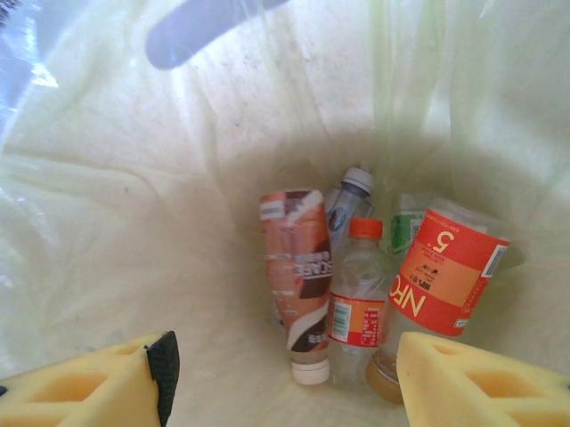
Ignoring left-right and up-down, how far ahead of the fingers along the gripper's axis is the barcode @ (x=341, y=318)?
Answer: 6.5 in
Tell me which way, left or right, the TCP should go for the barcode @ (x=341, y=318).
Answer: right
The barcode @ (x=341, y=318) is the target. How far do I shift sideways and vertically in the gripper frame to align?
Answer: right: 1.9 in and down: 5.4 in
